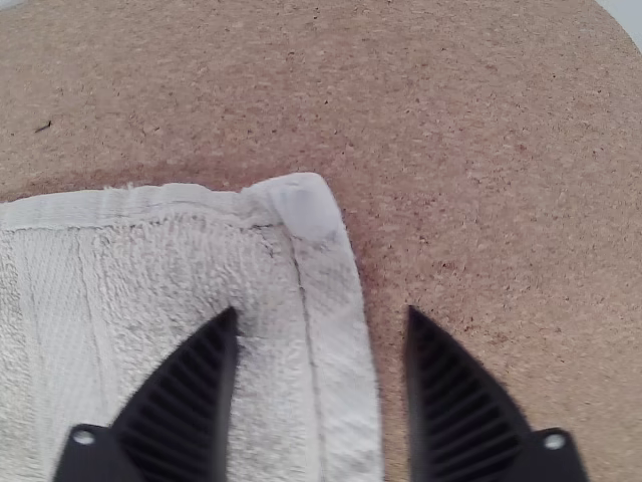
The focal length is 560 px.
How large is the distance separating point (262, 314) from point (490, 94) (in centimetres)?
7.8

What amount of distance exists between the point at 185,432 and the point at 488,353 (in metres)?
0.07

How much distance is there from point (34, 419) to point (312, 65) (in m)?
0.12

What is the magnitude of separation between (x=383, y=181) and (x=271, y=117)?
31 mm

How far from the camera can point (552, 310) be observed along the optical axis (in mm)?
126

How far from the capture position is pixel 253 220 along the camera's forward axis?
127 millimetres

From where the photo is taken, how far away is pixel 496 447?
0.09 m

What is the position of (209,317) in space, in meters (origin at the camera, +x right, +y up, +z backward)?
(-0.028, -0.015, -0.127)

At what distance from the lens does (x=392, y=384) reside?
125 millimetres

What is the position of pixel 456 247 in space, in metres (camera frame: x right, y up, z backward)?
(0.030, 0.001, -0.127)

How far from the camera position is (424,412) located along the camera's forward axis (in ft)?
0.34

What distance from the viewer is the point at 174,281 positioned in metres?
0.13

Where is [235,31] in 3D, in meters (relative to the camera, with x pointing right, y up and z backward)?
(-0.024, 0.057, -0.131)

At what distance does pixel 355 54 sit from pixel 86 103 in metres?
0.07

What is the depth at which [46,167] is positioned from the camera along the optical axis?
13.0cm

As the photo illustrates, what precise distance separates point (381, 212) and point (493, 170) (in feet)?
0.10

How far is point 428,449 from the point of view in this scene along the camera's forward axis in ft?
0.32

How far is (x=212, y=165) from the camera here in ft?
0.42
